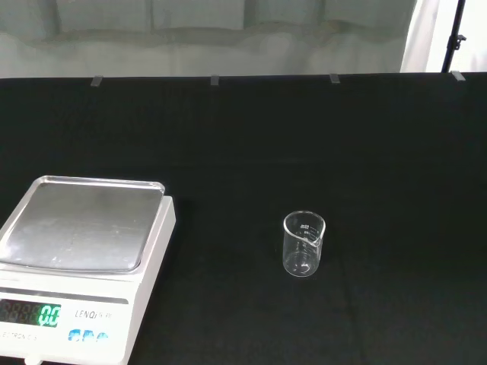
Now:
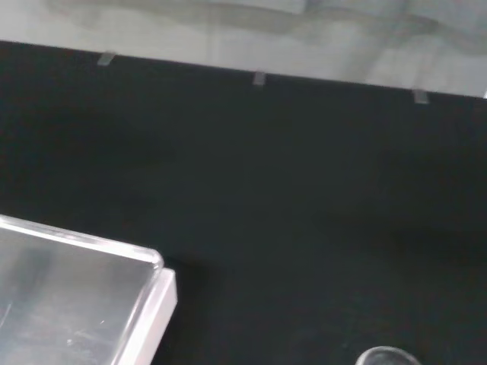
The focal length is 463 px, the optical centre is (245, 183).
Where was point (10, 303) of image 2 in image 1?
[76, 218]
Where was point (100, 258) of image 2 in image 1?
[125, 191]
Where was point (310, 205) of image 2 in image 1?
[260, 157]
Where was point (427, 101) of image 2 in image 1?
[339, 81]
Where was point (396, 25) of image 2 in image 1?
[315, 30]
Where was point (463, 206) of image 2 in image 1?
[364, 145]
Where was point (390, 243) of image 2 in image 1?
[315, 173]
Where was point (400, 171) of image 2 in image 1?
[321, 129]
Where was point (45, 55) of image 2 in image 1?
[50, 83]
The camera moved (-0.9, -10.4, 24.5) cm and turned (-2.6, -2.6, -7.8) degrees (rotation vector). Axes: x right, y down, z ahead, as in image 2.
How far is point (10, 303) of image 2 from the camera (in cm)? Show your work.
In image 1: (76, 218)
Lens distortion: small
With the camera's turn undone = (76, 218) rotated by (2.6, 2.6, 7.8) degrees = (98, 175)
Parallax in y = 175 - 303 = -128 px
Pixels from centre = 175 - 183 = -8 px
Depth = (focal length * move down - pixels from centre * move ahead) / parallax = (463 * (-10.4) - (-8) * 24.5) / (-128) = (-4815.2 - (-196)) / (-128) = -4619.2 / (-128) = 36.1 cm
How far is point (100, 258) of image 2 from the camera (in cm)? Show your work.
In image 1: (125, 191)
Lens distortion: small
With the camera's turn undone = (125, 191) rotated by (2.6, 2.6, 7.8) degrees = (148, 155)
Parallax in y = 155 - 258 = -103 px
Pixels from centre = 155 - 183 = -28 px
Depth = (focal length * move down - pixels from centre * move ahead) / parallax = (463 * (-10.4) - (-28) * 24.5) / (-103) = (-4815.2 - (-686)) / (-103) = -4129.2 / (-103) = 40.1 cm
